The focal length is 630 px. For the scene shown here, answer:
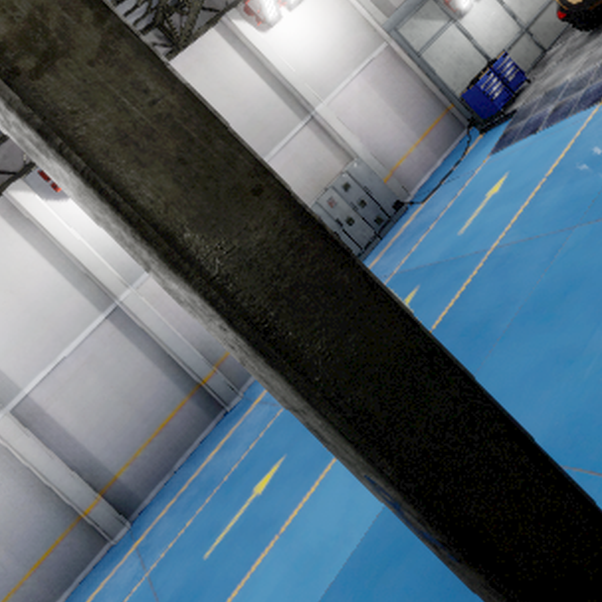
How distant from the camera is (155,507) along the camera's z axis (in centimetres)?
1576

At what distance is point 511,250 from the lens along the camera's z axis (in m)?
10.7

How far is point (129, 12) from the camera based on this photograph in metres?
15.3

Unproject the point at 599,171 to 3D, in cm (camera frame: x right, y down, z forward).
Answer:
(502, -222, 1036)

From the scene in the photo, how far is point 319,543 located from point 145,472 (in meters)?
8.97

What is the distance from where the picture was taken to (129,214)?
70.6 inches

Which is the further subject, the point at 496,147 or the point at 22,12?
the point at 496,147

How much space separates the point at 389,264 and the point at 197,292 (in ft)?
47.2

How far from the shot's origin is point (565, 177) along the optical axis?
11301 millimetres

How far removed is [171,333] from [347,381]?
15.2 metres

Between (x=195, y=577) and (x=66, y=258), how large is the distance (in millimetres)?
8741

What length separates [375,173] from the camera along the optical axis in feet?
61.4

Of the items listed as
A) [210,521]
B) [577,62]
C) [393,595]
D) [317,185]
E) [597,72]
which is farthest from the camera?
[317,185]

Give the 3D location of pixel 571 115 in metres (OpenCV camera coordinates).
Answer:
(6.05, -4.18, 13.61)

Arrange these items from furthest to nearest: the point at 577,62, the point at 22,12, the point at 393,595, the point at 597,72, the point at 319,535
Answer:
the point at 577,62
the point at 597,72
the point at 319,535
the point at 393,595
the point at 22,12

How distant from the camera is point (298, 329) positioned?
6.28 feet

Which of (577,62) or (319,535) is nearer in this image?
(319,535)

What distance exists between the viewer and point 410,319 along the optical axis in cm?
205

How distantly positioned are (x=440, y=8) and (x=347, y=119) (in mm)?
4472

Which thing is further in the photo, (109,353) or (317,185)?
(317,185)

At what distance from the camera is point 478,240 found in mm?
12352

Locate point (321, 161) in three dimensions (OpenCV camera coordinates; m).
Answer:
(0.65, -4.33, 18.88)

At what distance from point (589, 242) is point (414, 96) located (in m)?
12.8
